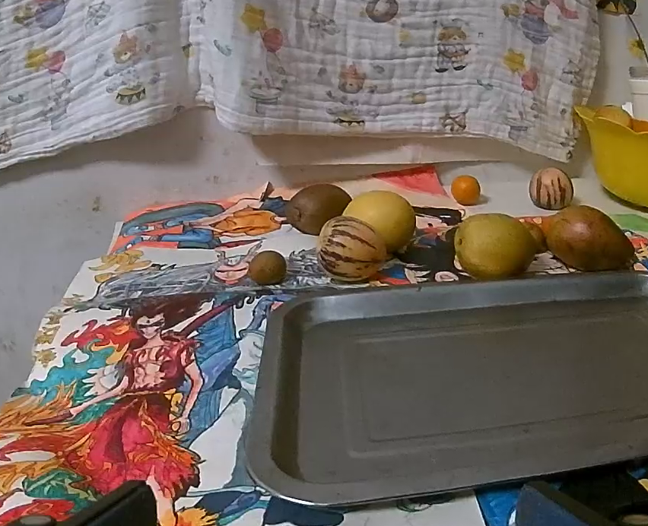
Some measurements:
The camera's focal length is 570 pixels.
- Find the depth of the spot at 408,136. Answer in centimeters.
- 65.1 cm
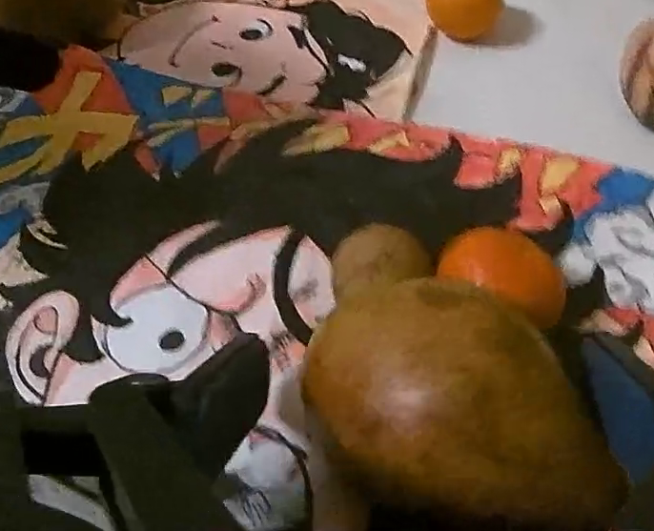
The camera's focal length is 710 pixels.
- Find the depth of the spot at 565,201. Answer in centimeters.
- 22.3 cm
